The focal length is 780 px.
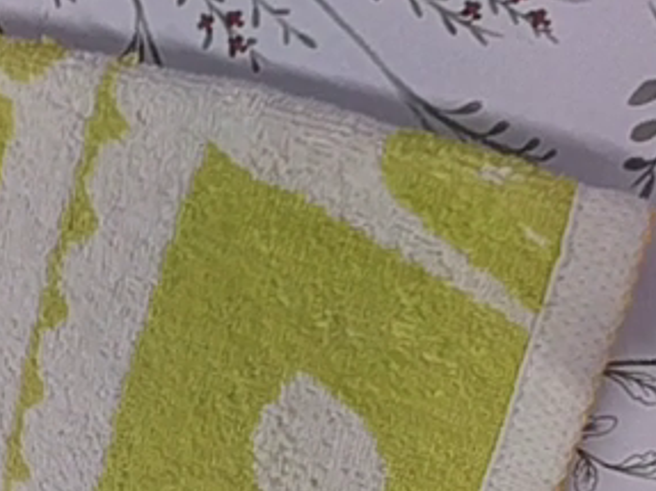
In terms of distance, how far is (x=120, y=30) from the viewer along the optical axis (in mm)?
166

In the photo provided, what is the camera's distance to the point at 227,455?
0.553ft

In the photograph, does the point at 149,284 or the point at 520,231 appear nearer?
the point at 520,231

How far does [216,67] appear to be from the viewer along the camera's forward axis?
162 mm

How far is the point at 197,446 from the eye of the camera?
0.170 metres

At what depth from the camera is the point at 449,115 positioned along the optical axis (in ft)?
0.502

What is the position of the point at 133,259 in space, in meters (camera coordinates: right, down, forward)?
(-0.043, 0.003, 0.168)

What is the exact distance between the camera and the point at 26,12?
0.170m

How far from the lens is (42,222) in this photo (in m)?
0.171

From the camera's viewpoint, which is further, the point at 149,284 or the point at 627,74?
the point at 149,284

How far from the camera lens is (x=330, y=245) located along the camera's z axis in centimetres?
15.7

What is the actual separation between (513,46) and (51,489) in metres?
0.149

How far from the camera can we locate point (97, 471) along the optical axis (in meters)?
0.177

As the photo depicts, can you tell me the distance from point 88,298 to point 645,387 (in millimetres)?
123

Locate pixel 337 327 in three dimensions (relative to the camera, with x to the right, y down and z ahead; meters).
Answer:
(0.002, 0.017, 0.159)

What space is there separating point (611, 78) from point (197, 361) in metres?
0.105

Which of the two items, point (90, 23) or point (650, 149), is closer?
point (650, 149)

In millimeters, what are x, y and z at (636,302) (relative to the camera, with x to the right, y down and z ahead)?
(62, 12, 150)

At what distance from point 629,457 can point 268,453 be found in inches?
3.08

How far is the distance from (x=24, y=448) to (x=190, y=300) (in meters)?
0.062
